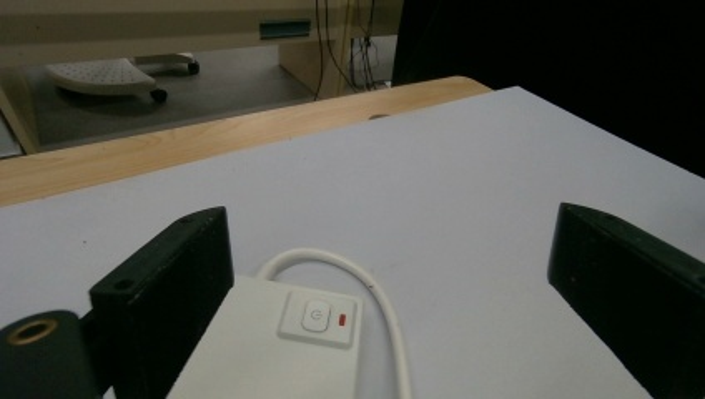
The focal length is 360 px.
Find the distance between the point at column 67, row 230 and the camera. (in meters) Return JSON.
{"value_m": 0.243}
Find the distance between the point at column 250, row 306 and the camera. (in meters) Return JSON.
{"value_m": 0.191}
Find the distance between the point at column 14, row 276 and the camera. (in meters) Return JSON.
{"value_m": 0.213}
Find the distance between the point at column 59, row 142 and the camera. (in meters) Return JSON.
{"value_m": 1.286}
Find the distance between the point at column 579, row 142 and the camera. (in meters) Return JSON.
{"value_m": 0.444}
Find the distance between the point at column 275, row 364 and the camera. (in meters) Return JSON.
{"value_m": 0.169}
